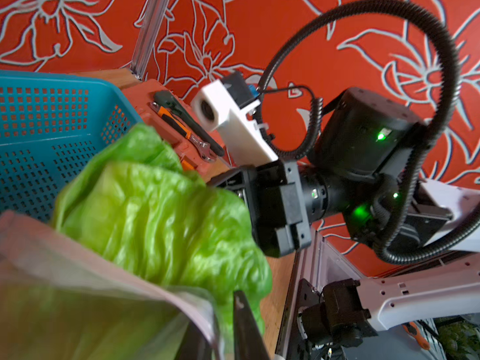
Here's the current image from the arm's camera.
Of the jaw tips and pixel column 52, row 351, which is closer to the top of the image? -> The jaw tips are closer to the top edge than pixel column 52, row 351.
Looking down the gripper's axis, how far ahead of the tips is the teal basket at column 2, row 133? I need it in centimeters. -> Approximately 27.5 cm.
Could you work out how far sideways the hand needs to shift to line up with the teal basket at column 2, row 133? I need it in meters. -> It comes to 0.345 m left.
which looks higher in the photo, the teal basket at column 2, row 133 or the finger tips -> The teal basket at column 2, row 133 is higher in the photo.
